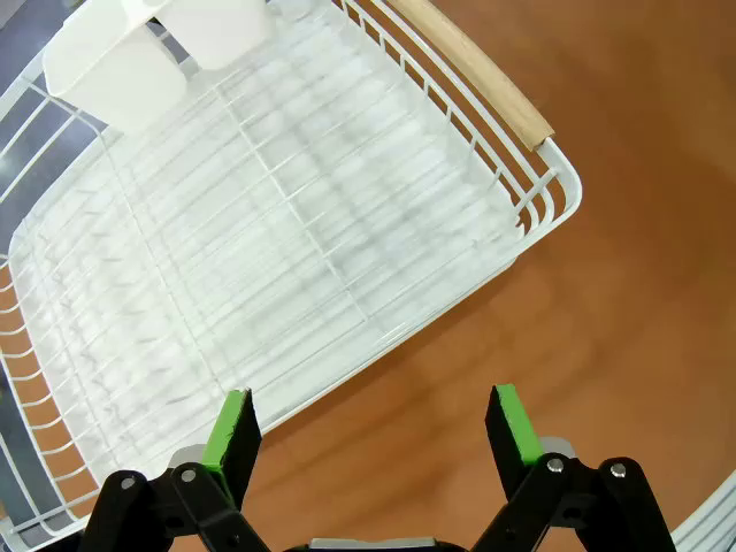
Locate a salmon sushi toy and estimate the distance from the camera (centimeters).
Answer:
Can't see any salmon sushi toy
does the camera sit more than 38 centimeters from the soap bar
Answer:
Not in the image
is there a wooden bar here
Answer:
Yes
